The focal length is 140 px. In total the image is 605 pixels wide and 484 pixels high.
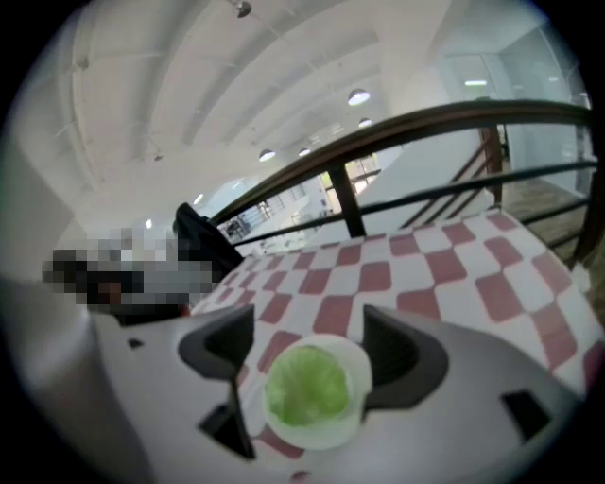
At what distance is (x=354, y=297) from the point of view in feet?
0.798

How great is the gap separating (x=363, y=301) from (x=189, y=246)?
0.747 m

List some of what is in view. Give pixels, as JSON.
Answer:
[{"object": "dish", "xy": [359, 371]}]

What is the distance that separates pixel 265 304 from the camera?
0.329 m

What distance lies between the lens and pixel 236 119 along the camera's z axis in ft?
10.064

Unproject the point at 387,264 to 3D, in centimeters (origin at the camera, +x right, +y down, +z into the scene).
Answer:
(17.0, 5.2, 27.4)

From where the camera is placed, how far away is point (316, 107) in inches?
150.76

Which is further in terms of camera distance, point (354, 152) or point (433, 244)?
point (354, 152)

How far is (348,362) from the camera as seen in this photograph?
0.146 m

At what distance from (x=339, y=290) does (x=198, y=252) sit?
2.134ft

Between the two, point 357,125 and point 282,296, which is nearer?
point 282,296

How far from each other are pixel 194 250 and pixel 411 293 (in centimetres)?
80.0

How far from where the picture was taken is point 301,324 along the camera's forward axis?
9.40 inches

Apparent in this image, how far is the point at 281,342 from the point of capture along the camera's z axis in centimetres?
21.9

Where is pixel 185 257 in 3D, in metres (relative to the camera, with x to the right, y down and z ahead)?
(-0.598, 0.091, 0.585)

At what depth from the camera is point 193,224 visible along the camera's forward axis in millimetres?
591

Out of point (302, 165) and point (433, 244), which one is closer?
point (433, 244)

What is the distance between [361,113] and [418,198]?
247.13 inches
